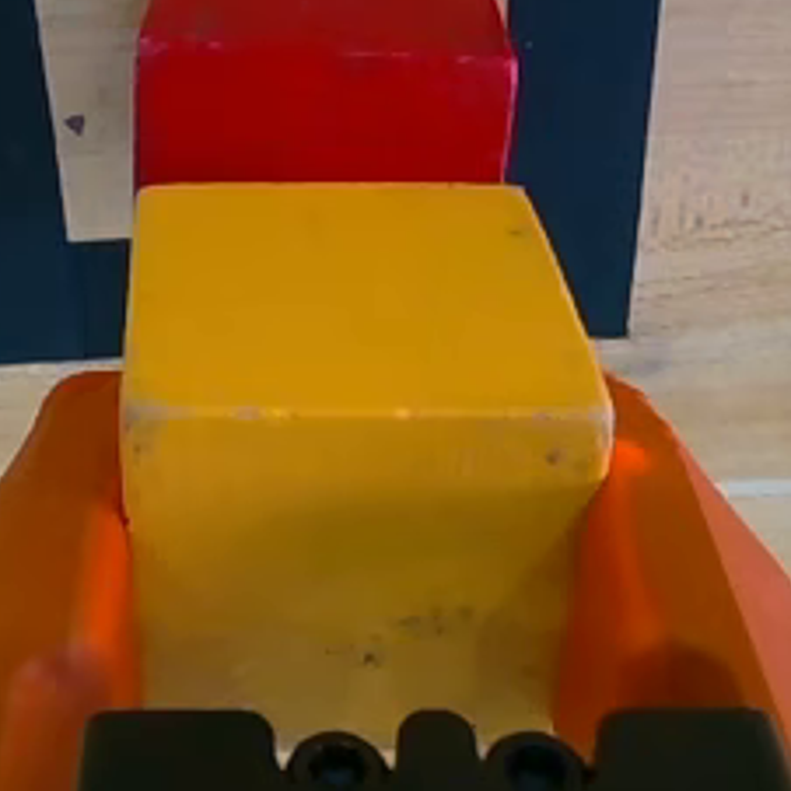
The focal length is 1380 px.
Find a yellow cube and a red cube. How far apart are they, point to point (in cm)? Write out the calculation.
Yellow cube: pixel (369, 421), depth ≈ 11.4 cm
Red cube: pixel (299, 64), depth ≈ 14.1 cm
Gap across the image ≈ 3.5 cm
Depth gap = 14.1 − 11.4 = 2.7 cm
Straight-line distance = √(gap across the image² + depth gap²) = √(3.5² + 2.7²) = 4.4 cm
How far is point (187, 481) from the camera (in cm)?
11.7
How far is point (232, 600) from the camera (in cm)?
12.5
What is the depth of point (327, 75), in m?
0.142
